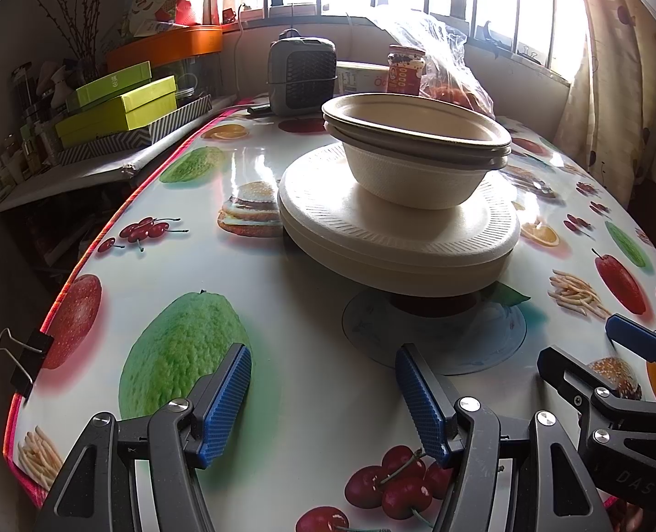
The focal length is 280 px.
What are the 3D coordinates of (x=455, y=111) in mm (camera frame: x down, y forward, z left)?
(-131, 195, -108)

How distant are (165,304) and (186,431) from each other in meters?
0.100

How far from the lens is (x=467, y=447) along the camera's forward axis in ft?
0.179

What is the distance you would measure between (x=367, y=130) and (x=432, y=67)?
1.537 ft

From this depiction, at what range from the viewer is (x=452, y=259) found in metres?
0.132

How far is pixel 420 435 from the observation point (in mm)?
79

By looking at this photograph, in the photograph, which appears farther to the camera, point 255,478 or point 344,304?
point 344,304

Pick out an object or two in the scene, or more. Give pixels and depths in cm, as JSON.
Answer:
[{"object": "tabletop", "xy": [304, 317], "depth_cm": 14.1}]

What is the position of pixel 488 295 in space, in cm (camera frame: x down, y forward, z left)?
(1.7, 15.2, -9.8)

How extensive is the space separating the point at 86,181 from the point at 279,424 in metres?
0.478

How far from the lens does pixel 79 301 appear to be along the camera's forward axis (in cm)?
13.9

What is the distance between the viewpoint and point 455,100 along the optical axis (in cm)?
42.6

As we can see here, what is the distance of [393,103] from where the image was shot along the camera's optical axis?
211 millimetres

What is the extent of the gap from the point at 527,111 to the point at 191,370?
97.5 centimetres

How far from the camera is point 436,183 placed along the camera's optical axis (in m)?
0.150

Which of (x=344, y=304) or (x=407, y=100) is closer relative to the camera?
(x=344, y=304)

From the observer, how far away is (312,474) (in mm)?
86
